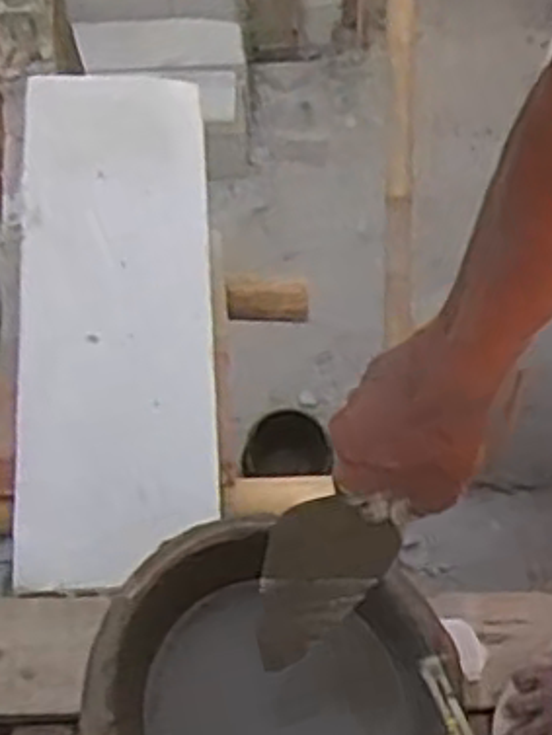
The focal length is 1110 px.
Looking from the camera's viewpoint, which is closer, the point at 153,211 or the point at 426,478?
the point at 426,478

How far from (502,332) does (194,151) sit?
2.829 feet

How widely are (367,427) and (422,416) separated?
0.07 meters

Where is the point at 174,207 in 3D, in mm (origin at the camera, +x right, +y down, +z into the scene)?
(-114, -177, 1265)

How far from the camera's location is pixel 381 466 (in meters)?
0.61

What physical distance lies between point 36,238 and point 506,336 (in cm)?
79.7

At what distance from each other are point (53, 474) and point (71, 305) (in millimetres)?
188

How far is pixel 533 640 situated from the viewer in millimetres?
999

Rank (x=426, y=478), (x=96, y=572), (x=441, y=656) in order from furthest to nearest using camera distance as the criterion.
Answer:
1. (x=96, y=572)
2. (x=441, y=656)
3. (x=426, y=478)

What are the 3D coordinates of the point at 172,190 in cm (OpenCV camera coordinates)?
(-11.7, -19.8, 127.6)

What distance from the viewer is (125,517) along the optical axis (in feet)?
3.62

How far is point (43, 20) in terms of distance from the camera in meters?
1.58

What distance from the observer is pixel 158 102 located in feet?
4.31

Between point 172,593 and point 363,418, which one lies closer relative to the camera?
point 363,418

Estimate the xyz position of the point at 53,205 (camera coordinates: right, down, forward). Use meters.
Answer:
(-0.240, -0.173, 1.219)

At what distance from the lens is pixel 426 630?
835 millimetres

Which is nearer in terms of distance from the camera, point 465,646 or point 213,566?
point 213,566

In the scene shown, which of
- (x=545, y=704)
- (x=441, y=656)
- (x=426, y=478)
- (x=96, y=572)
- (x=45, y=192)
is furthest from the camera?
(x=45, y=192)

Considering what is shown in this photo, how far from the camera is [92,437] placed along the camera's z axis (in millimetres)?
1118

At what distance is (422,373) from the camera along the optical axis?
22.77 inches

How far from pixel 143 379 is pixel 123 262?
141 mm

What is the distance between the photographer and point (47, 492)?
1.09 m

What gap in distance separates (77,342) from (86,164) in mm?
221
